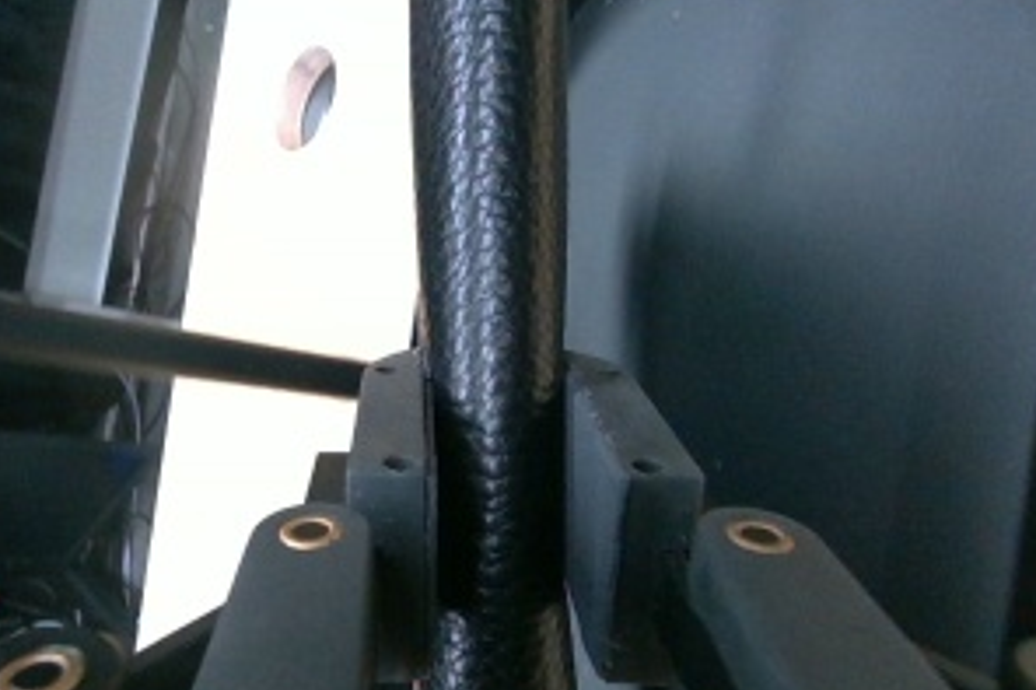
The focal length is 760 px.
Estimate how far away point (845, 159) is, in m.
0.173
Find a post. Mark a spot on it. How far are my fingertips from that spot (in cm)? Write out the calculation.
Where the fingertips would meet: at (481, 422), depth: about 11.4 cm
Post: at (96, 345), depth: about 15.9 cm
Ahead = object depth - fingertip depth = 15.9 - 11.4 = 4.5 cm
Right of the fingertips: about -7.7 cm
Down from the fingertips: about -1.3 cm
Straight-line distance = sqrt(ahead^2 + right^2 + down^2) = sqrt(4.5^2 + (-7.7)^2 + (-1.3)^2) = 9.0 cm
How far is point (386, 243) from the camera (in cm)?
29.3
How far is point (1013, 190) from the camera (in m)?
0.149
